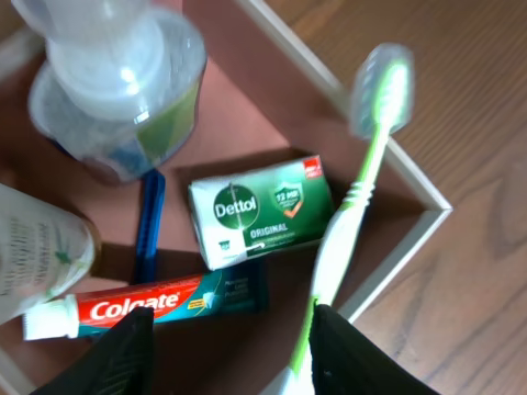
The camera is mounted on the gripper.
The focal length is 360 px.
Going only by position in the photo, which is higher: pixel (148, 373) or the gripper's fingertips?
the gripper's fingertips
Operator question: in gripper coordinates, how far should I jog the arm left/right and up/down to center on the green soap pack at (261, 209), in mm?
23 mm right / 30 mm down
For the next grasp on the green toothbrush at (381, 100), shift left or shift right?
right
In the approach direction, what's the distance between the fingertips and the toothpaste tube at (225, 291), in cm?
10.1 cm
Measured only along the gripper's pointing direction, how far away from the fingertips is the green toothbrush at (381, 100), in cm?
7.9 cm
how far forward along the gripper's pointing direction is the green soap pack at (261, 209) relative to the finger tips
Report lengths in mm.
123 mm
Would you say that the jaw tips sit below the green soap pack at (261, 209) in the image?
yes
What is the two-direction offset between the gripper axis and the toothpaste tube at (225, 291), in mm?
1 mm right / 76 mm down
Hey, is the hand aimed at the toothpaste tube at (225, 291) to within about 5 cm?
no
